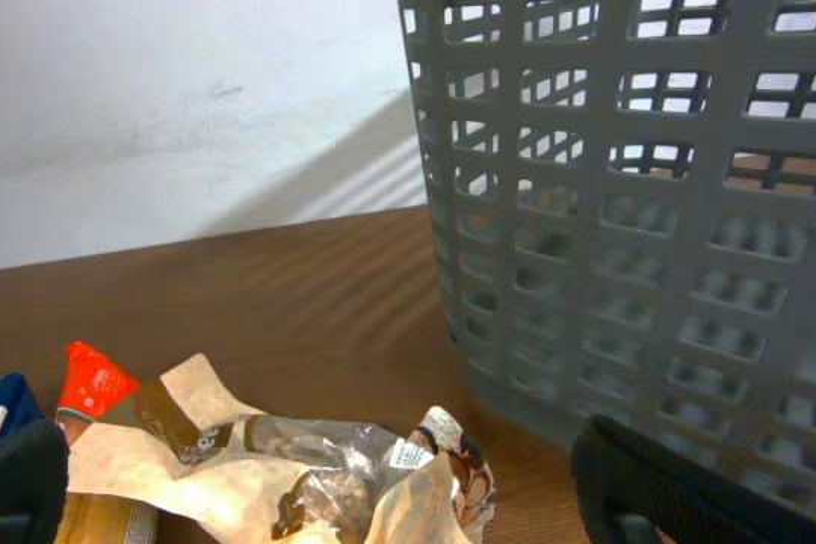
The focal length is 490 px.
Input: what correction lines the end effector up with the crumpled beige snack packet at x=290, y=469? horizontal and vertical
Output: 0.022 meters left / 0.119 meters down.
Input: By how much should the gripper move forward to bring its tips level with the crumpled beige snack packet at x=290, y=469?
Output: Around 0.101 meters.
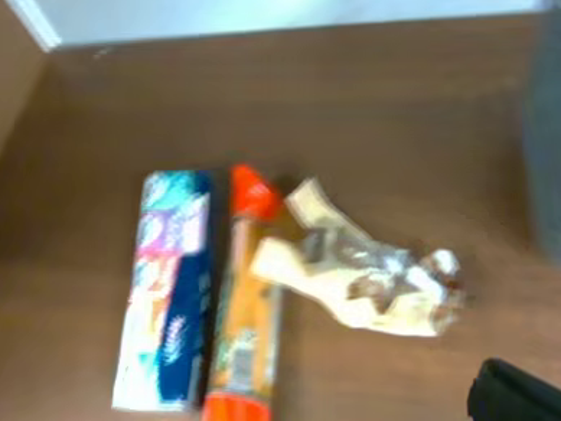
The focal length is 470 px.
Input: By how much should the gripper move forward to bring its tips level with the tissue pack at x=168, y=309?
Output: Around 0.325 meters.
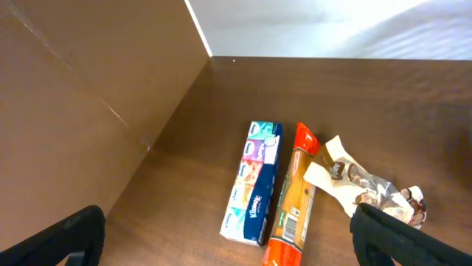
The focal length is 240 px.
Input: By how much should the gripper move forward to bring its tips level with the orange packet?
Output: Around 0.277 meters.
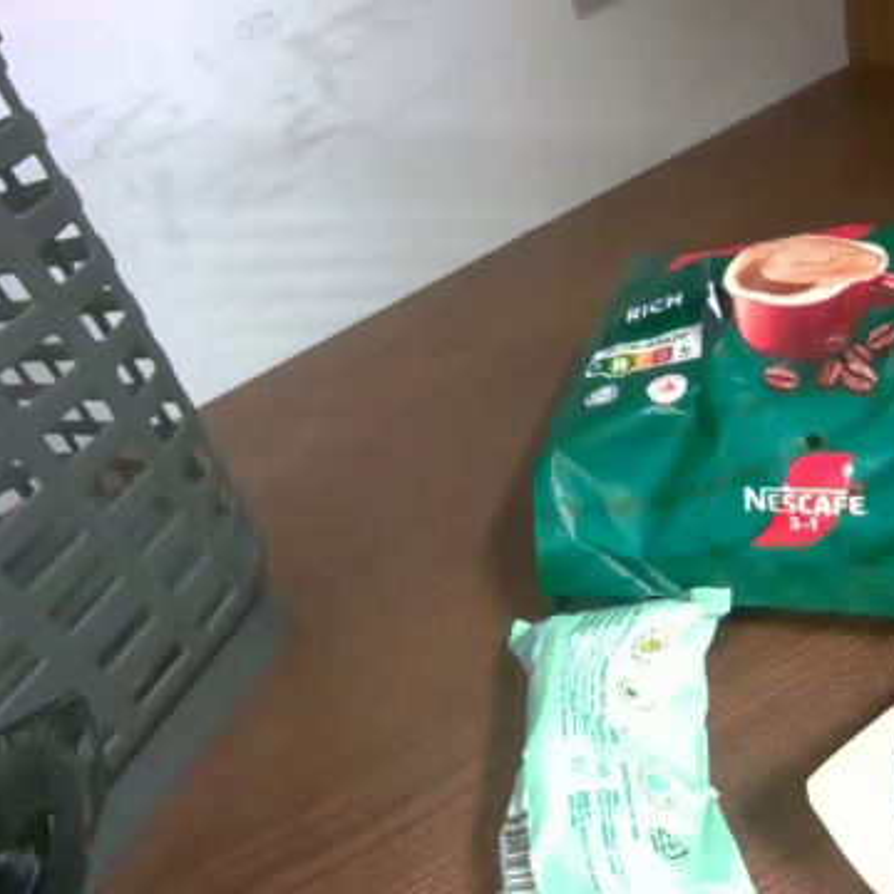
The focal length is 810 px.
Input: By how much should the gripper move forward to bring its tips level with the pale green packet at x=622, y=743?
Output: Around 0.102 meters.
